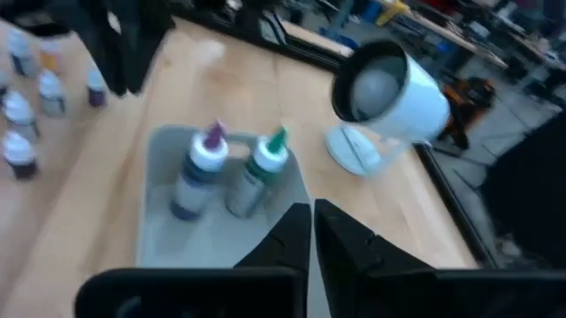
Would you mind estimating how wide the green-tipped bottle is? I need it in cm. ~2.8cm
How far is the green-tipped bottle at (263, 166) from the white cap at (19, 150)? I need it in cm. ~19.6cm
